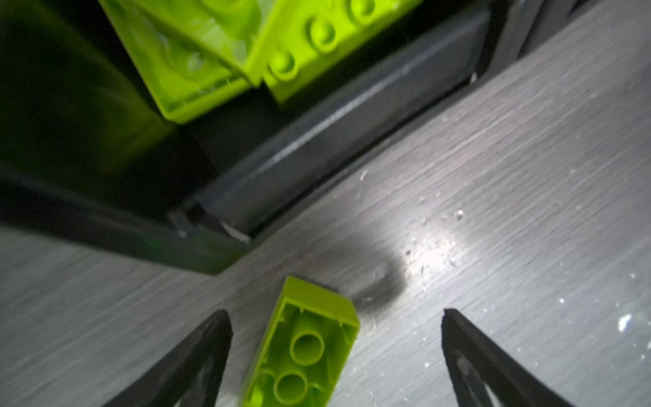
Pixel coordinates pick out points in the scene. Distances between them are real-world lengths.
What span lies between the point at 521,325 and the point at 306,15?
0.17 meters

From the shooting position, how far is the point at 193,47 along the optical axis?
0.07 metres

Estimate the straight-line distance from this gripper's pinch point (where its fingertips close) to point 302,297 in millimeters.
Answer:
18

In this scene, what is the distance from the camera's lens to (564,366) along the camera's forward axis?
0.432 ft

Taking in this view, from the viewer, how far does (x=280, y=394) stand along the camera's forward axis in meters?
0.08

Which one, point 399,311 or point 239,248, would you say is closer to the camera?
point 239,248

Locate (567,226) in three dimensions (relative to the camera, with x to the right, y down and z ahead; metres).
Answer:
(0.127, 0.016, 0.123)

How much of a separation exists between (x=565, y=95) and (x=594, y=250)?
0.08 meters

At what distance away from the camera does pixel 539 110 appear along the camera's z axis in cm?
11.3

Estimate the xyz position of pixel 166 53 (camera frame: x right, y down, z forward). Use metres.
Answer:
(-0.054, -0.044, 0.074)

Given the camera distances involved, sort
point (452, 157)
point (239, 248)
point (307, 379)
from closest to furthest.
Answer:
point (239, 248), point (307, 379), point (452, 157)

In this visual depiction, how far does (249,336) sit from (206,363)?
0.073ft

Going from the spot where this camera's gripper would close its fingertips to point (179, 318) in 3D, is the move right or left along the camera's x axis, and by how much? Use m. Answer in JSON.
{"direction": "left", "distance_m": 0.065}

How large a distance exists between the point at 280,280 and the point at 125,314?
0.210 feet

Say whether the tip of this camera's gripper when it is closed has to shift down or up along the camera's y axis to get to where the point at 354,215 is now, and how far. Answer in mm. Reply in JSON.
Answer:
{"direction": "up", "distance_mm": 42}

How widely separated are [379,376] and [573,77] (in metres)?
0.17

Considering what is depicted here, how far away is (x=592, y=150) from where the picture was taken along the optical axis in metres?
0.12

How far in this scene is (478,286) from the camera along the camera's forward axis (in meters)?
0.12

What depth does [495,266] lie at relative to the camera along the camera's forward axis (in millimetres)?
118

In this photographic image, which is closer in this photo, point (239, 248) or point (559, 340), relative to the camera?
point (239, 248)

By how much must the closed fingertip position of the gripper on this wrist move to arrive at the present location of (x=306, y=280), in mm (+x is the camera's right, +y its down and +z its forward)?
(-12, -14, 8)

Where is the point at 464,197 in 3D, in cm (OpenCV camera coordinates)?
(6.5, 0.1, 11.1)

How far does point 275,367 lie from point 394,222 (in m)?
0.07

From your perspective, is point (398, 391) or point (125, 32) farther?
point (398, 391)

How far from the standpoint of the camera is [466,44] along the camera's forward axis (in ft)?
0.20

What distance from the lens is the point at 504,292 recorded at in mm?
120

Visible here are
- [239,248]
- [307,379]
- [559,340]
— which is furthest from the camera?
[559,340]
